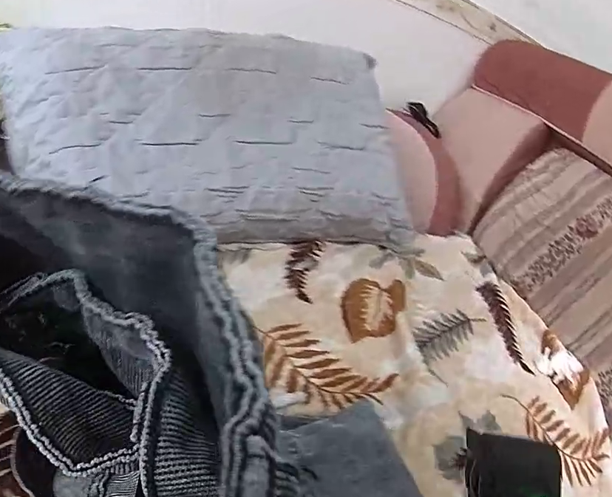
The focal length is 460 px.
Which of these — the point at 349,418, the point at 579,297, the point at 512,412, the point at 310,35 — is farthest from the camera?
the point at 310,35

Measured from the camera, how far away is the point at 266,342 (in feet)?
1.567

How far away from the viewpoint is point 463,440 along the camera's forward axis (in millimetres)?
421

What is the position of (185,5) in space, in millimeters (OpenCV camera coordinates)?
(-214, -540, 864)

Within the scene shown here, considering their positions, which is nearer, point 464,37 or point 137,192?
point 137,192

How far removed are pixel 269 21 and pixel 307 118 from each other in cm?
40.1

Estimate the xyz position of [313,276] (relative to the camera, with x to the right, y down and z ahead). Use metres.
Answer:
(0.011, 0.039, 0.636)

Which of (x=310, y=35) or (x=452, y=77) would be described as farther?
(x=452, y=77)

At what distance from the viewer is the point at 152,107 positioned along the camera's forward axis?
0.595 meters

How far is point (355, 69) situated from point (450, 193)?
0.366 metres

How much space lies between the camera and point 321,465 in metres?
0.315

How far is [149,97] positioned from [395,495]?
0.572 m

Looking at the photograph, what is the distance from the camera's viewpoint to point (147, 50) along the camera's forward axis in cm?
60.9

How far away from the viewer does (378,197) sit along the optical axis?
739 millimetres

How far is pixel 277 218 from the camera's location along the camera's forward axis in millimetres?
656

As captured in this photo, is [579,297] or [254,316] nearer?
[254,316]

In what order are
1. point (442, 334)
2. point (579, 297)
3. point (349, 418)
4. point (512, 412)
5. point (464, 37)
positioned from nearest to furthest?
point (349, 418) → point (512, 412) → point (442, 334) → point (579, 297) → point (464, 37)

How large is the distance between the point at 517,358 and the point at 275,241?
1.325 ft

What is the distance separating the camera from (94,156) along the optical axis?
53.7 cm

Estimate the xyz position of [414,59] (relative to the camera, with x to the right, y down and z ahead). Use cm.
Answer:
(30.6, -50.9, 111.7)

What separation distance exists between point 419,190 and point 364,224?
0.259m

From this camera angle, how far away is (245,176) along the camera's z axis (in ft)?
2.070

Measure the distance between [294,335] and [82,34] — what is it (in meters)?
0.534
